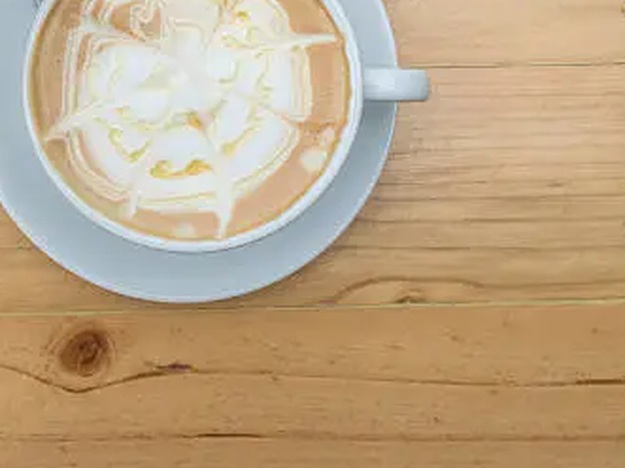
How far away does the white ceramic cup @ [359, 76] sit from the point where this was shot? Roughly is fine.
43 cm or so.
